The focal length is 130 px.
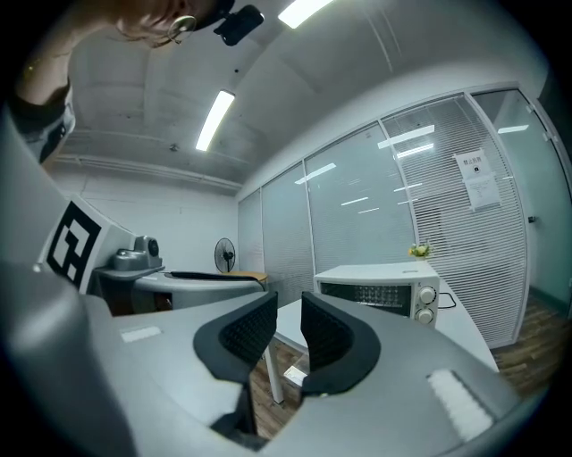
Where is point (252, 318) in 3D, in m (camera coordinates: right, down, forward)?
(-0.022, 0.058, 0.075)

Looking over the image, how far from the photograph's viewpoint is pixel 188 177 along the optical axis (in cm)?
237.3

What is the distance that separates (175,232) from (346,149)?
3566 millimetres

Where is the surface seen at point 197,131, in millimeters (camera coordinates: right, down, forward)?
(-1623, -1731, 1879)

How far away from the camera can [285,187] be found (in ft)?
6.928

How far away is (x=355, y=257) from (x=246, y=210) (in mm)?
2533

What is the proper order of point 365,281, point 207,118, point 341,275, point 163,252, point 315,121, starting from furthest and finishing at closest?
point 163,252 > point 315,121 > point 207,118 > point 341,275 > point 365,281

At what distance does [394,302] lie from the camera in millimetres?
467

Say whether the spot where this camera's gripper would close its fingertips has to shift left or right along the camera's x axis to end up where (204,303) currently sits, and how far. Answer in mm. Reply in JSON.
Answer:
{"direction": "left", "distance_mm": 52}

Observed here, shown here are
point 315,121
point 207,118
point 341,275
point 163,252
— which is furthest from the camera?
point 163,252

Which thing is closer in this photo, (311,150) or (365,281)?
(365,281)

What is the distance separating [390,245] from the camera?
40.63 inches

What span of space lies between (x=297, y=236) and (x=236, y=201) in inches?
95.50

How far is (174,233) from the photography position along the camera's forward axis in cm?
251.8

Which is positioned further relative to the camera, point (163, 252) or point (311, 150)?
point (163, 252)

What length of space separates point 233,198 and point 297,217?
94.94 inches

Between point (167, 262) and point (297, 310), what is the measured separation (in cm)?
306.5

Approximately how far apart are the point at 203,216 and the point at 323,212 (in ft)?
9.398

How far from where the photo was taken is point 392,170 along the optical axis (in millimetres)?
1023

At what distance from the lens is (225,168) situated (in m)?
3.244

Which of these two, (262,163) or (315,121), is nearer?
(315,121)

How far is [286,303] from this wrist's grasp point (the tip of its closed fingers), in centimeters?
217.1

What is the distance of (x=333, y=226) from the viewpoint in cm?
146.9

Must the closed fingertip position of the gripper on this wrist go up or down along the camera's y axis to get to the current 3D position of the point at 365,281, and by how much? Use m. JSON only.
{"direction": "down", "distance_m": 0.121}

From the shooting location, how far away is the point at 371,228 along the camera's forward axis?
46.03 inches

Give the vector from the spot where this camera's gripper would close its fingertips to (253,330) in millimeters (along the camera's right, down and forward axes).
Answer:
(-15, 15, -32)

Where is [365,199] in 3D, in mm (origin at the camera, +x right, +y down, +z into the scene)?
(774, -273, 1225)
